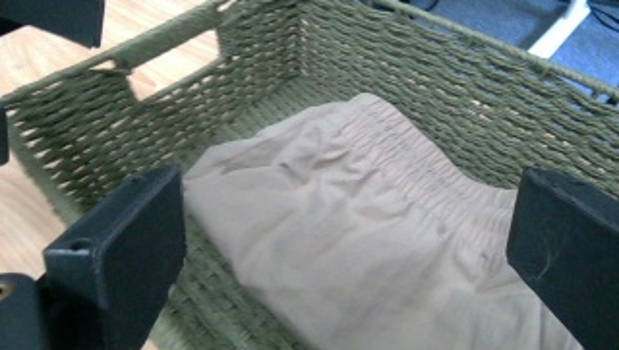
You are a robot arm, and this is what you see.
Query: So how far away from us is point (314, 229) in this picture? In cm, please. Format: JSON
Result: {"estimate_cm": 28}
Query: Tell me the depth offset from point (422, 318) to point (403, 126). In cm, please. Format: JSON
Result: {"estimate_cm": 6}
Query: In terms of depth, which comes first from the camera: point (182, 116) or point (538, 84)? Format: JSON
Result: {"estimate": "point (538, 84)"}
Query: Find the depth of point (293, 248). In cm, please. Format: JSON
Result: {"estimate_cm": 28}
